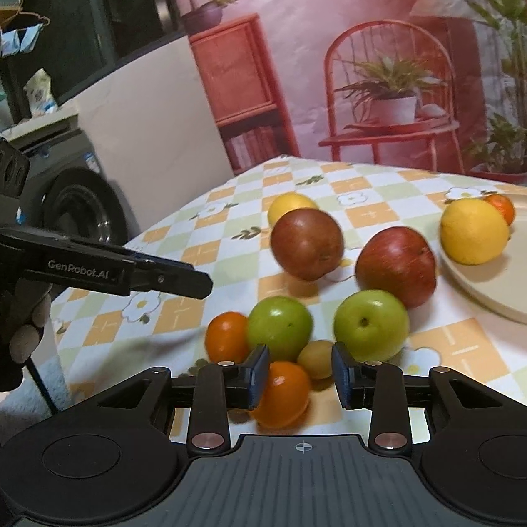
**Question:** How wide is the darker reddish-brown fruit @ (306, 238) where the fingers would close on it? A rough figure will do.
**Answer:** I'd say 6 centimeters.

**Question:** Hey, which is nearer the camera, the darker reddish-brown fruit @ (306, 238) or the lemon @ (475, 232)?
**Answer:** Pretty sure it's the lemon.

